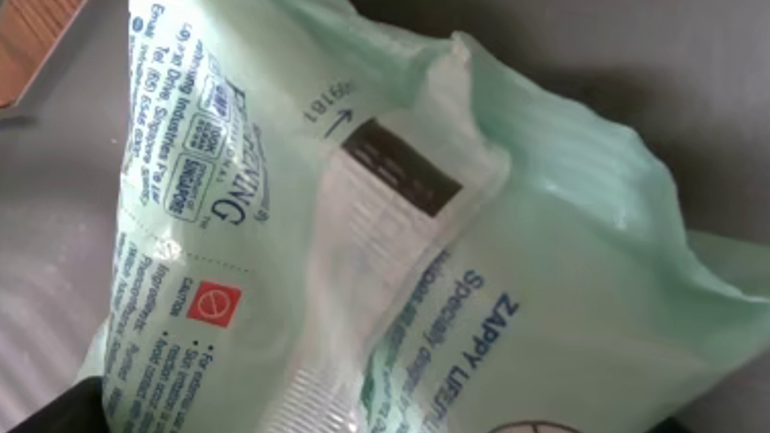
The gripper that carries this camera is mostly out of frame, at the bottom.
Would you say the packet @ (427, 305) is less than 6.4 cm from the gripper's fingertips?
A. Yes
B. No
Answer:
A
